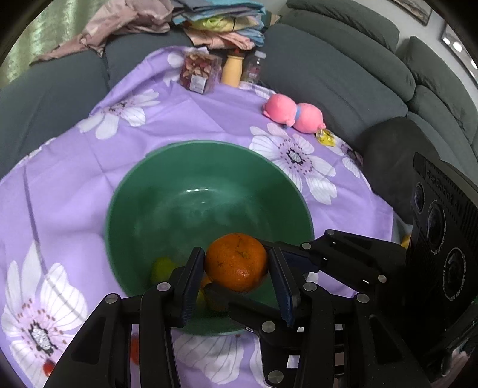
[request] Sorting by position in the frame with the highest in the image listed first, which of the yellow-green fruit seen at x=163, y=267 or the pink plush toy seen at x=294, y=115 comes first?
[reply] The pink plush toy
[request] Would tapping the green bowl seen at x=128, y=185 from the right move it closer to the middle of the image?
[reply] No
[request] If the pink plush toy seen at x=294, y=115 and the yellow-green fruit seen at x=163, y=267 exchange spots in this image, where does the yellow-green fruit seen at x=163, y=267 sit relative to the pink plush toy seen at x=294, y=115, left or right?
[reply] Right
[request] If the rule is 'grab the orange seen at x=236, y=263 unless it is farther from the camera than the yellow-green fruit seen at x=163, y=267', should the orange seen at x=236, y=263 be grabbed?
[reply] Yes
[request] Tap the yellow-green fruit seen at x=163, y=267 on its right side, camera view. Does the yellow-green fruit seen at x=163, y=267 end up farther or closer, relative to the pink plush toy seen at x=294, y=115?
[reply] Farther
